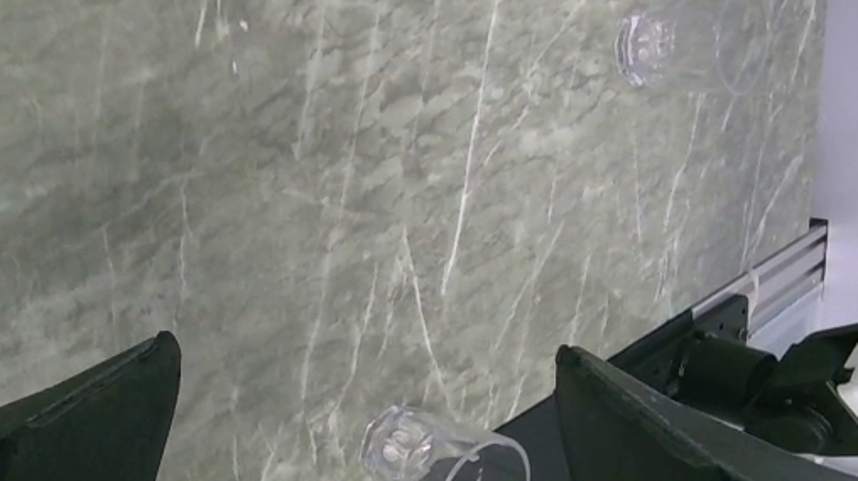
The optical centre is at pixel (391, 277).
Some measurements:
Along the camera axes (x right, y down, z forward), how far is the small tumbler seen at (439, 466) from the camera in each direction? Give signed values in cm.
[2.4, 9.2, 32.1]
